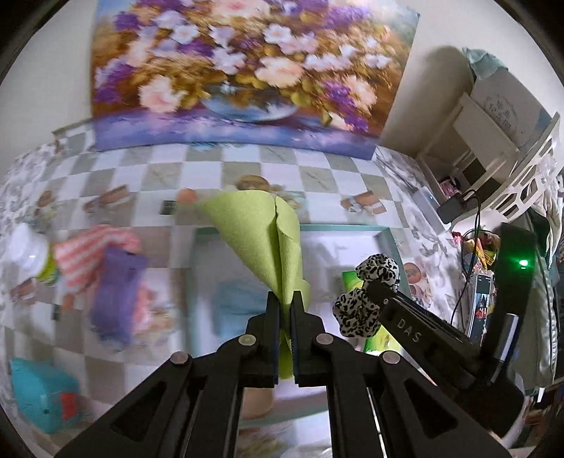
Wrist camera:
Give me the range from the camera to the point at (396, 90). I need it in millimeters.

The depth is 309 mm.

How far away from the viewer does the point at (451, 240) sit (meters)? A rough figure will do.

Looks like 0.40 m.

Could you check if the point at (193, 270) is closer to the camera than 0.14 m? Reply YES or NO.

NO

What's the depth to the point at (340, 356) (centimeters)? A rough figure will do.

I'd say 7 cm.

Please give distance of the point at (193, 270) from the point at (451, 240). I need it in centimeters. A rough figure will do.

54 cm or so.

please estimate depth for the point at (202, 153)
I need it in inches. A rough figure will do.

Estimated at 13 in.

